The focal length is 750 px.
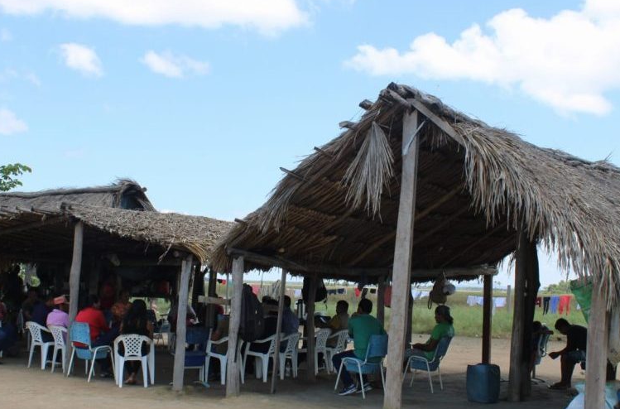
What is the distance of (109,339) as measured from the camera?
10.5 metres

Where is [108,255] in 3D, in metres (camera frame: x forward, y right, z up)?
(13.98, -3.79, -0.96)

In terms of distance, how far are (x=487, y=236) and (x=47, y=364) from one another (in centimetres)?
754

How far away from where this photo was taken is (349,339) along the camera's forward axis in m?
13.3

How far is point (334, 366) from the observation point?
11.3m

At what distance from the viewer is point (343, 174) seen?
8982mm

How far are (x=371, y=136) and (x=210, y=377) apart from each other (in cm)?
538

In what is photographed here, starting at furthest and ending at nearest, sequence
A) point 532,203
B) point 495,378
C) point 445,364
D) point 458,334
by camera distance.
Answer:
point 458,334 > point 445,364 > point 495,378 > point 532,203

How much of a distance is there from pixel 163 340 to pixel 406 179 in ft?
41.8

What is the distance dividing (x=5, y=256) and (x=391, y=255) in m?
8.10

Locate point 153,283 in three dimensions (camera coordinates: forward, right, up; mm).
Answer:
(15992, -3368, -1702)

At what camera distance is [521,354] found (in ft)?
33.0

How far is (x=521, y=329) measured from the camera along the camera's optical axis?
10.0 metres

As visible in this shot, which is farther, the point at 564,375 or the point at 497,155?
the point at 564,375

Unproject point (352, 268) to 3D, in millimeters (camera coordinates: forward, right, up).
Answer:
(12136, 684, -1043)

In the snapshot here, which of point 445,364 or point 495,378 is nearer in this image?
point 495,378

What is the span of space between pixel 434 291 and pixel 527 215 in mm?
4935

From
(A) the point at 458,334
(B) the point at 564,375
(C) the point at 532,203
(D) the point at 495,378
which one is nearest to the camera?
(C) the point at 532,203

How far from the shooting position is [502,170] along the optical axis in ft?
24.0

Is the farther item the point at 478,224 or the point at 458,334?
the point at 458,334

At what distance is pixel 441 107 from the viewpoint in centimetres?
763

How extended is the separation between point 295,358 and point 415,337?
13.0m

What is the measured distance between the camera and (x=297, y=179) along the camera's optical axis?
28.4 feet
